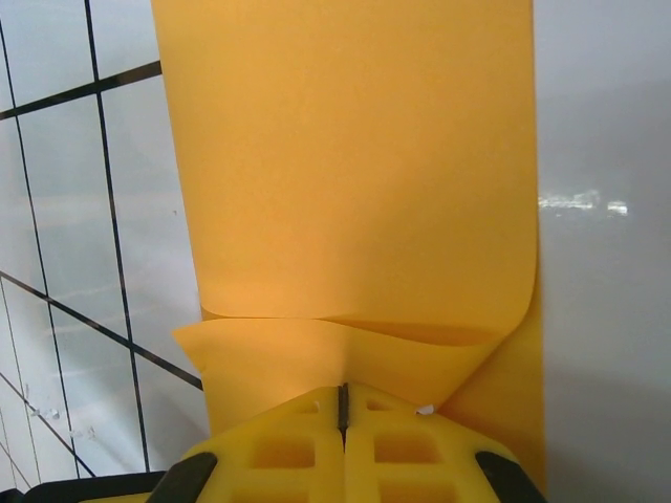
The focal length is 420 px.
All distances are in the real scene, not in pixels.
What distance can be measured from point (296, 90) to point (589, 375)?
7.6cm

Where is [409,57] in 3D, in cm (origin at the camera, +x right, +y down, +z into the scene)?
(1.3, -3.5, 7.1)

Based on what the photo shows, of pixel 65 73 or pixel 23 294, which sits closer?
pixel 65 73

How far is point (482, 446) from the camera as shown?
0.206 feet

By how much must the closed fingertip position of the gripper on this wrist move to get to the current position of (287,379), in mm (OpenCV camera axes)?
(-14, -2, 14)

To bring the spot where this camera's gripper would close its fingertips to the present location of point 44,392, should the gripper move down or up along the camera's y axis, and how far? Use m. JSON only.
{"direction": "down", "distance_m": 0.056}

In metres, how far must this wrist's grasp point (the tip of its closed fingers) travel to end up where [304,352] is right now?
0.016

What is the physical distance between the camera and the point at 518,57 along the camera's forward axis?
0.061 meters

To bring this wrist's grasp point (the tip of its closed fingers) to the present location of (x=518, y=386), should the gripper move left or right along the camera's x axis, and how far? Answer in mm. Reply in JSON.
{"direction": "right", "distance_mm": 29}

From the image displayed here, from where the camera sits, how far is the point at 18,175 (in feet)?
0.735

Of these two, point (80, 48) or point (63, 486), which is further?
point (80, 48)

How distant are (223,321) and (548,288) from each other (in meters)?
0.086

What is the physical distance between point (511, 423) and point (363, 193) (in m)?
0.050

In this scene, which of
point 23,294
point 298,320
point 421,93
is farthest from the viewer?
point 23,294

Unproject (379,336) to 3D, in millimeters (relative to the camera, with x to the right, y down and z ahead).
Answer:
(9, 17, 85)

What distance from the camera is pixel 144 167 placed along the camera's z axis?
136 millimetres

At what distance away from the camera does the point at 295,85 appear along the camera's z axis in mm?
89

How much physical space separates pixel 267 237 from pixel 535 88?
65mm

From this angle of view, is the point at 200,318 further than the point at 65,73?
No

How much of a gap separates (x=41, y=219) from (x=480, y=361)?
0.755 feet

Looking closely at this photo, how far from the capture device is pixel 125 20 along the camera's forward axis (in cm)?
12.8

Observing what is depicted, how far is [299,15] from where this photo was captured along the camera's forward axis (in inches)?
3.32

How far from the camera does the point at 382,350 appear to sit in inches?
3.34

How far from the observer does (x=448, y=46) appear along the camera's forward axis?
0.067m

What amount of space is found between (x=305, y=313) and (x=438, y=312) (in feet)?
0.112

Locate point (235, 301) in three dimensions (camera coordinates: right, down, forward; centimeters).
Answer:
(-2.8, 1.3, 11.5)

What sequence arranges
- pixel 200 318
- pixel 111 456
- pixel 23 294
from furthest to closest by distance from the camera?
pixel 23 294, pixel 111 456, pixel 200 318
